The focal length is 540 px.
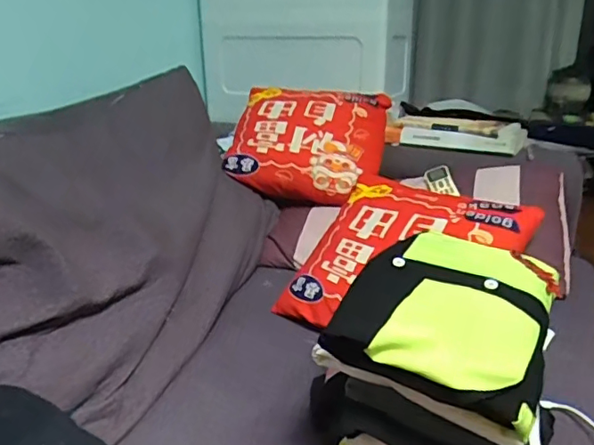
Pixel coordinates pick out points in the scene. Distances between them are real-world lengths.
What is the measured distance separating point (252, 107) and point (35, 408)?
0.834 m

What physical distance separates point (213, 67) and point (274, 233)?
0.744 meters

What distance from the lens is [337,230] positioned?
3.294 feet

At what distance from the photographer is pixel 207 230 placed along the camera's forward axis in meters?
1.069

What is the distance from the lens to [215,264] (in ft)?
3.392

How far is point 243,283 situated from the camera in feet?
3.529

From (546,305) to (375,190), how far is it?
45.3 centimetres

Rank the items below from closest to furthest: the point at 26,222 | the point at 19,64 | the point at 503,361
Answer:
the point at 503,361, the point at 26,222, the point at 19,64

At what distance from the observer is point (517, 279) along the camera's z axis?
2.102 feet

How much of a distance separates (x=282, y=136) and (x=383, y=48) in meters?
0.413

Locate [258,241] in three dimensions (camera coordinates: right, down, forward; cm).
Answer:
(-8.0, 4.0, 112.5)

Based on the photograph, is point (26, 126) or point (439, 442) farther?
point (26, 126)

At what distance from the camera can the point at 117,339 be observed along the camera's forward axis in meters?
0.784

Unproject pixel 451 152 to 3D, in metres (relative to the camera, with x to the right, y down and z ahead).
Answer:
(0.346, -0.157, 1.205)

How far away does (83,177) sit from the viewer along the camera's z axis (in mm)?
866

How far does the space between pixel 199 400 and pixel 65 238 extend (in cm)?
30.4

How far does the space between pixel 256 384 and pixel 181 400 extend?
11.5cm

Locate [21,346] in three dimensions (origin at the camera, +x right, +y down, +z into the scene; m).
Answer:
(-0.345, 0.156, 0.672)

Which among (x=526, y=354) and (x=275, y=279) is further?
(x=275, y=279)

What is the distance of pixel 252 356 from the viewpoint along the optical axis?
882 millimetres

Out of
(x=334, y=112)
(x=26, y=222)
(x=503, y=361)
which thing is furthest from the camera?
(x=334, y=112)

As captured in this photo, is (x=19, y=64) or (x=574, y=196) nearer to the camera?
(x=574, y=196)

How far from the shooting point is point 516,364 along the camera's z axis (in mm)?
514
